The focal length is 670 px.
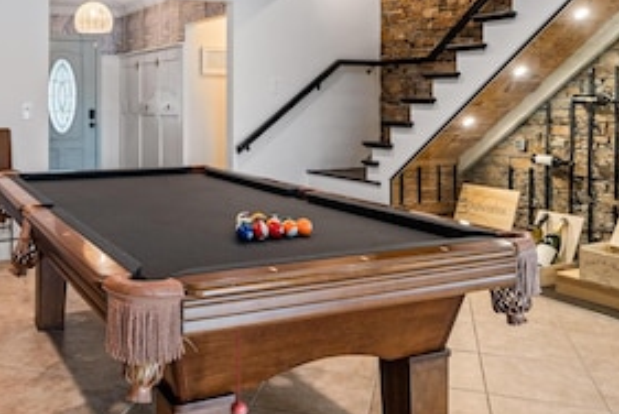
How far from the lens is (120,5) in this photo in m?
8.49

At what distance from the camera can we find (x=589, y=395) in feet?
10.8

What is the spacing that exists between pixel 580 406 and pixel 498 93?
2.66 m

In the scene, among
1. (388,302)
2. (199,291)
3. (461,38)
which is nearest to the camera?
(199,291)

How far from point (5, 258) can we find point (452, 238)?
4047mm

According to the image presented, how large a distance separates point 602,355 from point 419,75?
130 inches

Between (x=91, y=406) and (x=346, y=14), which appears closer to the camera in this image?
(x=91, y=406)

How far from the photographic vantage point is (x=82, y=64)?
8536 mm

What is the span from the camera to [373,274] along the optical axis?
1.84 meters

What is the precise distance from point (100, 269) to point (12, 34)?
396cm

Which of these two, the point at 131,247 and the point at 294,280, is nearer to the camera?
the point at 294,280

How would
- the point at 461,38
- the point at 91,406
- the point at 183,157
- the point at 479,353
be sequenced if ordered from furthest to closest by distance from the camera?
the point at 183,157 > the point at 461,38 > the point at 479,353 > the point at 91,406

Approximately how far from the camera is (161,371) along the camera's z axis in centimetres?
167

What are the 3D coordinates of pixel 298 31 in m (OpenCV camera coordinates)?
(-0.12, -1.71, 6.34)

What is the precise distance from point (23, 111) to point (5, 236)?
1.01 meters

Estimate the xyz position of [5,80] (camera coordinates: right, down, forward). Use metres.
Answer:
(-2.41, -0.99, 4.89)

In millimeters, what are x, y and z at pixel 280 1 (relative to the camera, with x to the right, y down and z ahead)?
(-276, -1960, 6142)

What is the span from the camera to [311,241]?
7.35ft

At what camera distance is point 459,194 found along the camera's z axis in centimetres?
631

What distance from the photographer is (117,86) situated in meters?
8.81

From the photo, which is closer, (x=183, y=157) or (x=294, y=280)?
(x=294, y=280)

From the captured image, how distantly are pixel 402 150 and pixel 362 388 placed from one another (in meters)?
2.69

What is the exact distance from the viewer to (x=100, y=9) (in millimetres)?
6307
